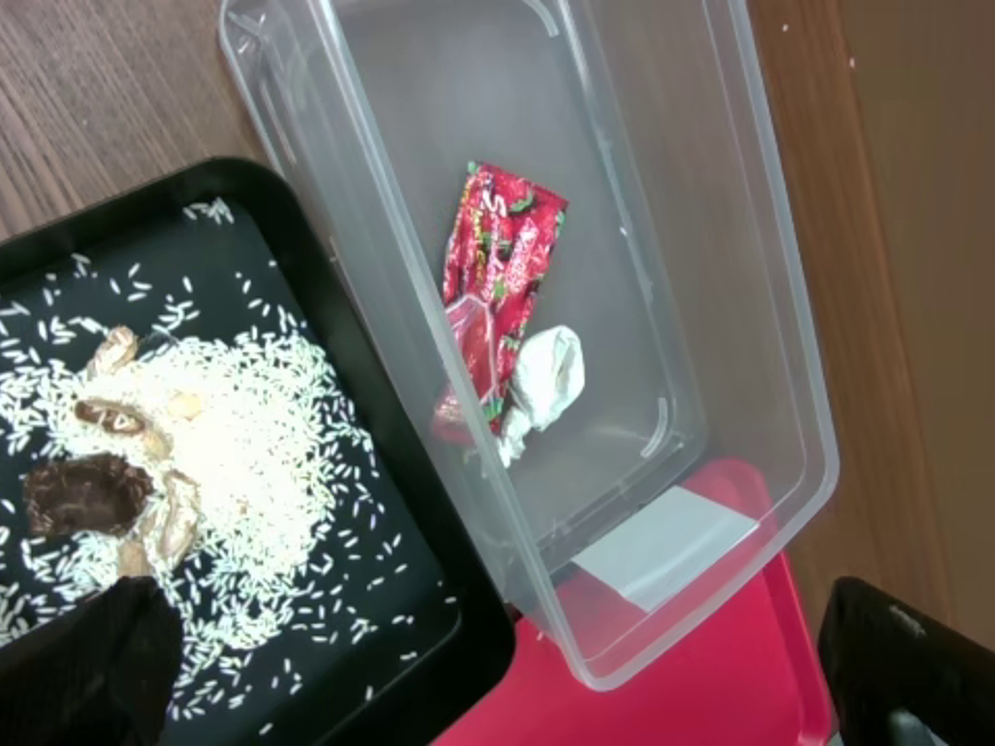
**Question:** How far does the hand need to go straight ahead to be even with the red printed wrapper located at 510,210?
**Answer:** 264 mm

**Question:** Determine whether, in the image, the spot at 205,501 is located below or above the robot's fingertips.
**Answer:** above

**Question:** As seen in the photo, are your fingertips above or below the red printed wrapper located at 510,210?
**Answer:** below

